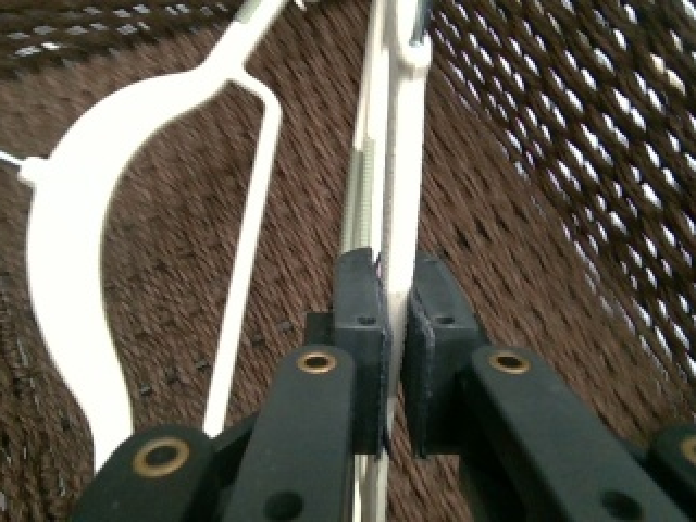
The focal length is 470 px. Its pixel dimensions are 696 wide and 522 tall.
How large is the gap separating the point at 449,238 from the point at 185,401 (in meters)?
0.139

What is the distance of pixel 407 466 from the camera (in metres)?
0.190

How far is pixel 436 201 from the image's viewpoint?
23.8cm

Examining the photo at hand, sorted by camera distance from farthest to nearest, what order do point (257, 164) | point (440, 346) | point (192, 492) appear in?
point (257, 164) > point (440, 346) > point (192, 492)

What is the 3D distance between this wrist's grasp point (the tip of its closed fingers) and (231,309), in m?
0.109

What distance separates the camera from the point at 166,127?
23.6 centimetres

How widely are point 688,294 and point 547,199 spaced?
0.252ft

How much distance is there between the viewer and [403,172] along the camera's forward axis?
3.48 inches

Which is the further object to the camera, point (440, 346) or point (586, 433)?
point (440, 346)

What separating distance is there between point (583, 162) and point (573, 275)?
0.054 metres

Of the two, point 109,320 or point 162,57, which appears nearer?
point 109,320

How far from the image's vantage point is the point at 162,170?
0.743ft

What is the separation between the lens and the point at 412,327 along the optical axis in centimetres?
8.7

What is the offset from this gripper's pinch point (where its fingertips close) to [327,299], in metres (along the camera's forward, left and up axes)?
(0.099, 0.017, -0.010)

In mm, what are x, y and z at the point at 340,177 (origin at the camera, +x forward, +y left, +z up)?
(238, 4, 42)

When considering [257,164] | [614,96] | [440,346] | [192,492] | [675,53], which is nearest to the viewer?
[192,492]

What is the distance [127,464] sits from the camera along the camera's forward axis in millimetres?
55

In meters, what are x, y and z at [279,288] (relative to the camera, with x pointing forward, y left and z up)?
(0.212, 0.031, -0.012)

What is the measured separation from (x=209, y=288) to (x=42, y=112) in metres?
0.127

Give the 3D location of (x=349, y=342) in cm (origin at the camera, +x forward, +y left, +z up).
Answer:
(7.9, 0.0, -1.4)

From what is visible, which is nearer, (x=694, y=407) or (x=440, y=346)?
(x=440, y=346)

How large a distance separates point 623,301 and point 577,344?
0.032 meters

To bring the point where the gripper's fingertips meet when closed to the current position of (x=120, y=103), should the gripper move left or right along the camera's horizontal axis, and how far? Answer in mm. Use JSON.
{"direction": "left", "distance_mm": 85}

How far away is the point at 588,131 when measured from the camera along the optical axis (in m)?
0.207

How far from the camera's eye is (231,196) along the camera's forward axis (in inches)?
8.89

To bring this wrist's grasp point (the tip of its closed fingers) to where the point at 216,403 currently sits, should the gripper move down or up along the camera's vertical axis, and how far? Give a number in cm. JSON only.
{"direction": "down", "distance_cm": 5.0}

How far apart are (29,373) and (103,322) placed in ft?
0.108
